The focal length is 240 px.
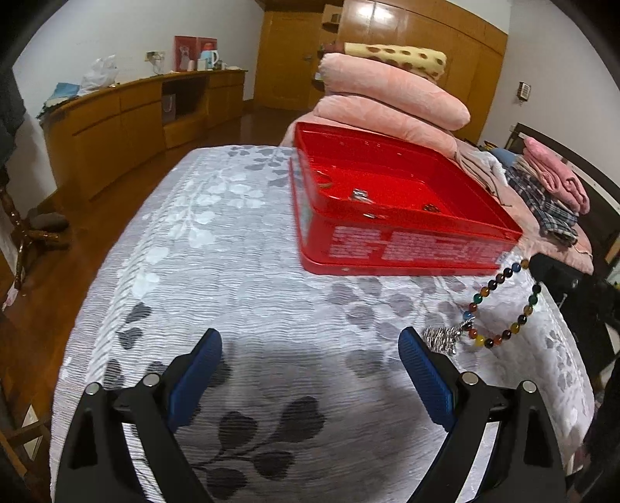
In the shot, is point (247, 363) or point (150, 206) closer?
point (247, 363)

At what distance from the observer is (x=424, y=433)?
0.105m

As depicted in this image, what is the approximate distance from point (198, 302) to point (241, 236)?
0.251 feet

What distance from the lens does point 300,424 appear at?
106mm

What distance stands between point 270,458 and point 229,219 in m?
0.200

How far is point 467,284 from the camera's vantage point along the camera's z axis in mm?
208

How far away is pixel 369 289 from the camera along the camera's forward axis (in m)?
0.184

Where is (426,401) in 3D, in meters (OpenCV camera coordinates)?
(0.046, 0.055, 0.075)

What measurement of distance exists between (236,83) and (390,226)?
2711mm

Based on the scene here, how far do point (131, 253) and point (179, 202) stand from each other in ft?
0.273

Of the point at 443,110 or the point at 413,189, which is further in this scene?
the point at 443,110

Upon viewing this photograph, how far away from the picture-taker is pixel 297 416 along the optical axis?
0.109 meters

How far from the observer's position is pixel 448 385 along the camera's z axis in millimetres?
65

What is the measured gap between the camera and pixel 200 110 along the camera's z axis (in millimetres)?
1664

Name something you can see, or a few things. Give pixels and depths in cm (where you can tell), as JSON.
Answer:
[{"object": "bead bracelet", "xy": [500, 306]}, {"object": "tablecloth", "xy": [217, 248], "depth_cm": 18.9}]

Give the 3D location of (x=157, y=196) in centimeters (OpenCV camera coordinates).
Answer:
(-18.0, -7.9, 23.1)

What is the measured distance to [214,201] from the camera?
0.235 meters

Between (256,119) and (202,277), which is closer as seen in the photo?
(202,277)
